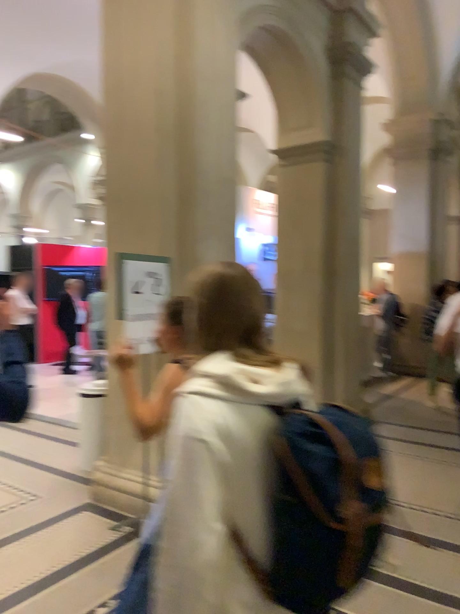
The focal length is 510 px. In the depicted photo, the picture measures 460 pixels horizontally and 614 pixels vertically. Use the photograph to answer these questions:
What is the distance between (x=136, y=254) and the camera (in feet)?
10.8

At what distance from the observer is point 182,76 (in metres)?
3.59

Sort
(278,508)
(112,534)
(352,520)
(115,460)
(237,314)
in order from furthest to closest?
(115,460) > (112,534) > (237,314) > (278,508) > (352,520)

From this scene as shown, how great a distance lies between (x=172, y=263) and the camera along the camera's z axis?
3561 millimetres

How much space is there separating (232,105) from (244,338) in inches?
125

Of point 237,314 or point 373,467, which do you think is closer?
point 373,467

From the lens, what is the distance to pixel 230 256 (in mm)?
3885

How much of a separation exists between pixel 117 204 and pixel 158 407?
220cm

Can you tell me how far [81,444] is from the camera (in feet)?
14.6

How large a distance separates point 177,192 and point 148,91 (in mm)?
720

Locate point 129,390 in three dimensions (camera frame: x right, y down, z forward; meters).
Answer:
(-0.39, 0.33, 1.94)

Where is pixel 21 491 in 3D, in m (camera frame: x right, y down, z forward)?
(-1.63, 1.45, 3.97)

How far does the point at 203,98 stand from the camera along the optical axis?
3.65 m

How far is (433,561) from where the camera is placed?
286 cm

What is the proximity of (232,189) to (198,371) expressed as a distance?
3.00 meters

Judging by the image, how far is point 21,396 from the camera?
1.50 metres

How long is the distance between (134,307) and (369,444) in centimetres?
228

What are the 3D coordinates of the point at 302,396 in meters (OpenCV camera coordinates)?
(0.15, 0.19, 1.06)

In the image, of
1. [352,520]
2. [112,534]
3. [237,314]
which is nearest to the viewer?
[352,520]

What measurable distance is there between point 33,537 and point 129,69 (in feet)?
10.5

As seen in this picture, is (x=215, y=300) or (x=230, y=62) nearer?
(x=215, y=300)

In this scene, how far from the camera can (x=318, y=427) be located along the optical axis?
1.02 metres
